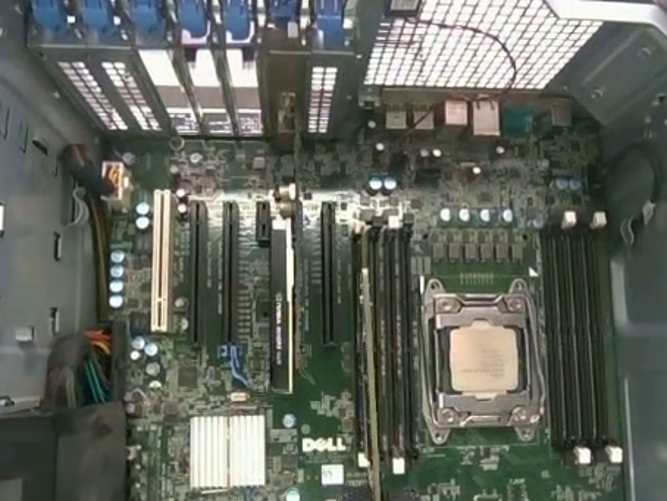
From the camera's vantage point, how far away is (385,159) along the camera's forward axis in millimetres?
385

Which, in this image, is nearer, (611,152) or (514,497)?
(514,497)

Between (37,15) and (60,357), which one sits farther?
(60,357)

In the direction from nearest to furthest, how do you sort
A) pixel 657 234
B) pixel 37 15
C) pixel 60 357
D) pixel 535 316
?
pixel 37 15
pixel 60 357
pixel 657 234
pixel 535 316

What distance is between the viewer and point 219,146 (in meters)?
0.380

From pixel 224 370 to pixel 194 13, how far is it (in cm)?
19.9

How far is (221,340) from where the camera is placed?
356mm

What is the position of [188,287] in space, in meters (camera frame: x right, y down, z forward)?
(-0.089, 0.023, 0.359)

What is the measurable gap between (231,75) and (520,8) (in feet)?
0.473

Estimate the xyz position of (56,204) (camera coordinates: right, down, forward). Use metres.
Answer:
(-0.143, -0.023, 0.304)

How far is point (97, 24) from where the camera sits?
26.3 centimetres

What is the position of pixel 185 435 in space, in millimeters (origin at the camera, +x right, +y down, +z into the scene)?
(-89, 111, 344)

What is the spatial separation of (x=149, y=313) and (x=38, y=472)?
0.139 meters

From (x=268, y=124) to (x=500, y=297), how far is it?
18.0cm

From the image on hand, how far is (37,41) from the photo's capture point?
269 mm

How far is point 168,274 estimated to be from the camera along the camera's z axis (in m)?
0.349

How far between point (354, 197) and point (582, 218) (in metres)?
0.147

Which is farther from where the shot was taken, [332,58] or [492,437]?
[492,437]

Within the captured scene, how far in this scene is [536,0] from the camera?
27.7 centimetres

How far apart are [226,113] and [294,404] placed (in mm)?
178

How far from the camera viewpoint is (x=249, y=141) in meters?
0.382

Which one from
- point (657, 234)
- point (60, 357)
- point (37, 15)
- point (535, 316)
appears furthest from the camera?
point (535, 316)

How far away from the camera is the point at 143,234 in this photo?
362 millimetres
